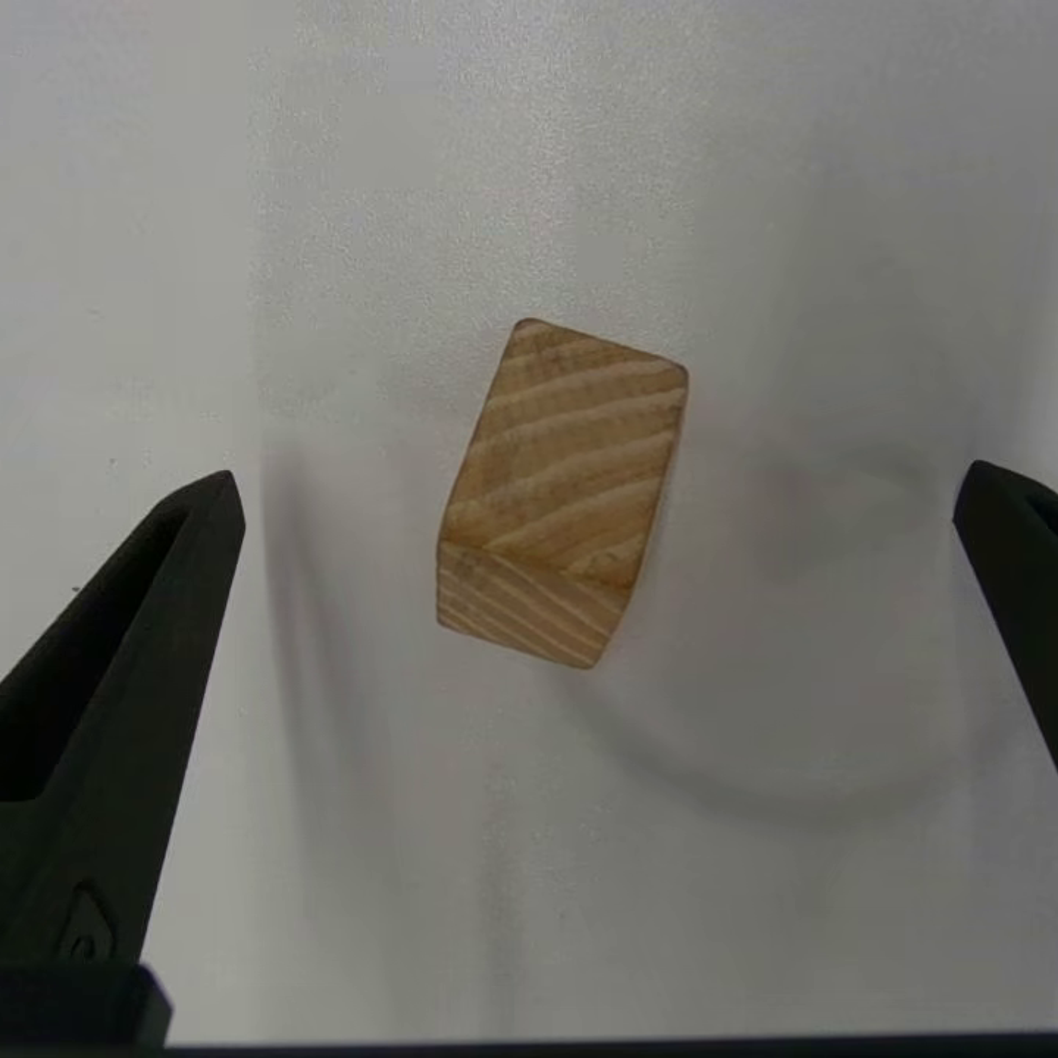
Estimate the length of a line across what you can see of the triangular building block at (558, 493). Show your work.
Real size ≈ 2.6 cm
Endpoints: (461, 464), (656, 524)
Apparent size = √((656 - 461)² + (524 - 464)²) = 204 px
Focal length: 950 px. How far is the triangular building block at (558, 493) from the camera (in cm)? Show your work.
Distance = focal length · real size / apparent size = 950 · 2.6 / 204 = 12.1 cm
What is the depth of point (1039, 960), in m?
0.152
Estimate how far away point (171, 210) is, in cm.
13.1
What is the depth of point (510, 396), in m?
0.124
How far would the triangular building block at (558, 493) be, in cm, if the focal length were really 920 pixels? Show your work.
Distance = focal length · real size / apparent size = 920 · 2.6 / 204 = 11.7 cm
